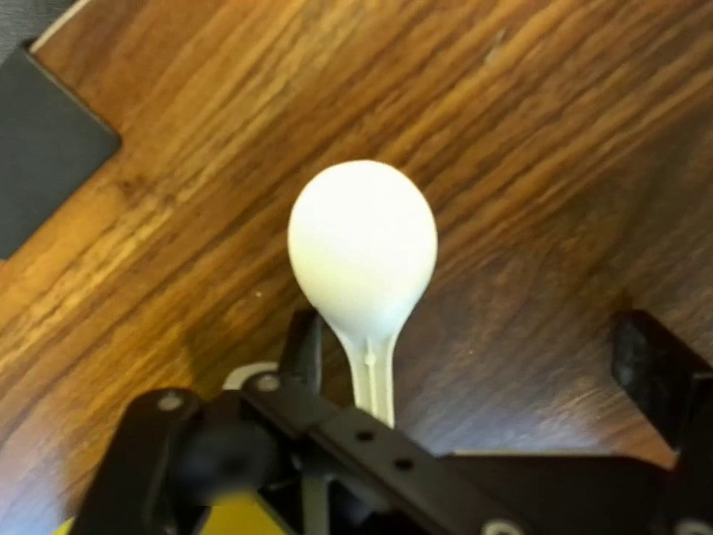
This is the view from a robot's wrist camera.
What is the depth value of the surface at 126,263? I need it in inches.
5.7 inches
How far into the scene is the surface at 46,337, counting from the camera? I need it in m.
0.158 metres
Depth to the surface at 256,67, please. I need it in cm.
12.1 centimetres
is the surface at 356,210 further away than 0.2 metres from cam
nope
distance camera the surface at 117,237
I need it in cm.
14.2 centimetres
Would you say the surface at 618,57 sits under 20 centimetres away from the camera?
yep
